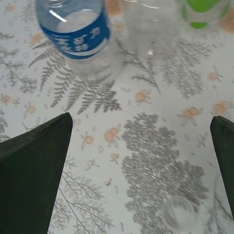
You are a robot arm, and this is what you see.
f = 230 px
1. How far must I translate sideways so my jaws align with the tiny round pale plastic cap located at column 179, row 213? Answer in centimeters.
right: 4
